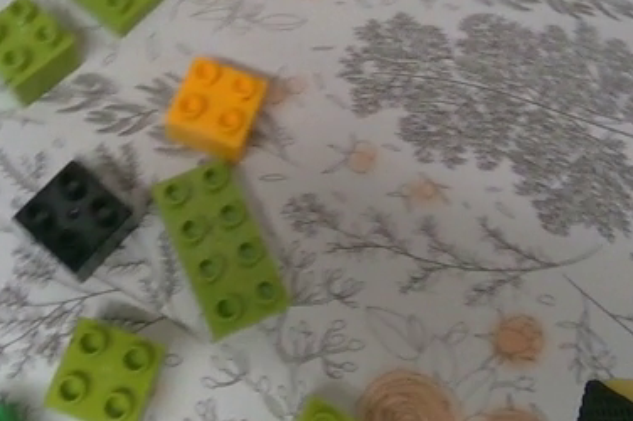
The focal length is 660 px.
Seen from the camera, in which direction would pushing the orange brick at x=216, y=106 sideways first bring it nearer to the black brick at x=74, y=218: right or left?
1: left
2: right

1

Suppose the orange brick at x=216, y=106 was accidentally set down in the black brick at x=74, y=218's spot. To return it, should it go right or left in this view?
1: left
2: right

2

